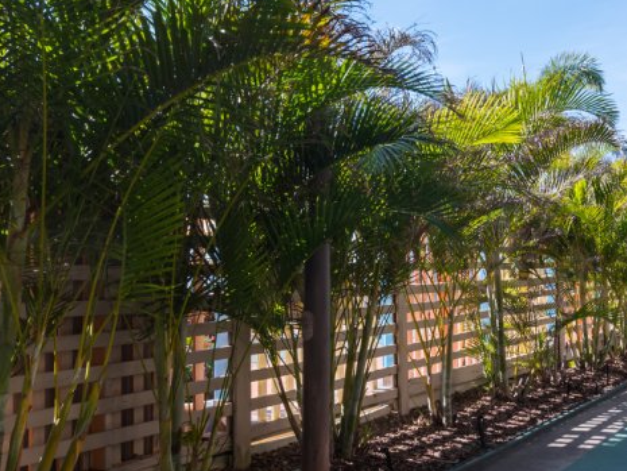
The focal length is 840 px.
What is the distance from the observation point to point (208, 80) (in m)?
3.74

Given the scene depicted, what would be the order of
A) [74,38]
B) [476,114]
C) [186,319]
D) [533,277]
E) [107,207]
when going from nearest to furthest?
1. [74,38]
2. [107,207]
3. [186,319]
4. [476,114]
5. [533,277]

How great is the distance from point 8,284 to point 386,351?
4777 millimetres

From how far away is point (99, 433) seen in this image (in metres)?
5.51

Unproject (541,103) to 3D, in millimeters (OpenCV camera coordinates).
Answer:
(2230, -1286, 8072)

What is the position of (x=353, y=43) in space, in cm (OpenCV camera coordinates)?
(23, -100, 453)

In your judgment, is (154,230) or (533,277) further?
(533,277)

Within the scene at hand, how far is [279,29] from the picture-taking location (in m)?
3.87

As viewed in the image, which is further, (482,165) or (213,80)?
(482,165)

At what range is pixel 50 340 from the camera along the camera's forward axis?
5.17 meters

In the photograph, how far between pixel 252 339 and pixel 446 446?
2.56 meters

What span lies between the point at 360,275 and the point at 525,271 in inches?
176

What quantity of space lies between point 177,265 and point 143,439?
5.64 feet

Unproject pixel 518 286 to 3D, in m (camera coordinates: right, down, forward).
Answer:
(2.53, 0.62, 10.07)

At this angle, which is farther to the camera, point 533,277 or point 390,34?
point 533,277

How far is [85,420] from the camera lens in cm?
416

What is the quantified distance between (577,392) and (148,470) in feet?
21.1

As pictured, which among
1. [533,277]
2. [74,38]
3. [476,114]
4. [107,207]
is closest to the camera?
[74,38]

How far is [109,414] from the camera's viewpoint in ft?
18.3

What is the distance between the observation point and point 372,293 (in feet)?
21.5

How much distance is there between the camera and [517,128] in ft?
21.9

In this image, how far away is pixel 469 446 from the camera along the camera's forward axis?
24.5ft

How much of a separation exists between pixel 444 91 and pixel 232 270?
5.70 feet
